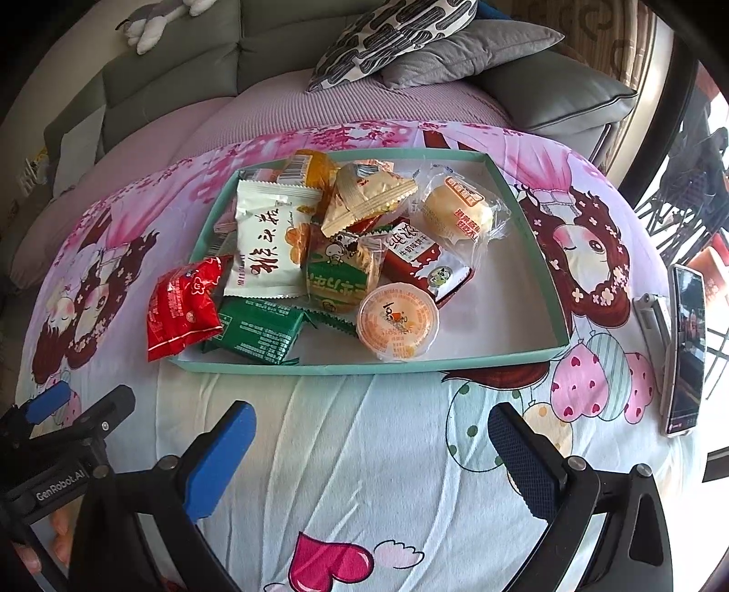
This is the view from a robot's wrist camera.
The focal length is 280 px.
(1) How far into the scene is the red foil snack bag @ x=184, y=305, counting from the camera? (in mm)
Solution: 158
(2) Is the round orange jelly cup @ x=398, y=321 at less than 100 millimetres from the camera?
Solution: No.
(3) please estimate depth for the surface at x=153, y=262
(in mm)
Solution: 253
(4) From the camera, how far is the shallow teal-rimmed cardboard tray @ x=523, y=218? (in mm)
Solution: 208
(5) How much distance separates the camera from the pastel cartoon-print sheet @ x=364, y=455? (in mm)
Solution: 160
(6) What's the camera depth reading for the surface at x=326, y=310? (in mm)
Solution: 188
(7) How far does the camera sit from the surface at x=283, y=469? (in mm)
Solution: 157
